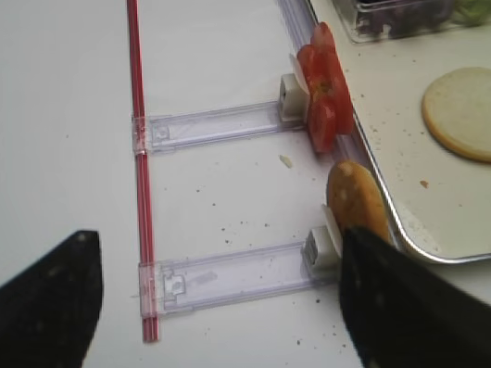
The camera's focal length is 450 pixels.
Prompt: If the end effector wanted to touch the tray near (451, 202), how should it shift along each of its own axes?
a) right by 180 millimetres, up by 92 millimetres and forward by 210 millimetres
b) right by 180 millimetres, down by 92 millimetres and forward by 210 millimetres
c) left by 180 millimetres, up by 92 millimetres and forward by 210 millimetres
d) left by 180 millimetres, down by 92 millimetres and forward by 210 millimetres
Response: b

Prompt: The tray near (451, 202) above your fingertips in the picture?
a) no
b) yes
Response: b

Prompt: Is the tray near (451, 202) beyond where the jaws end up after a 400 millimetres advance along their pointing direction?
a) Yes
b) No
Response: b

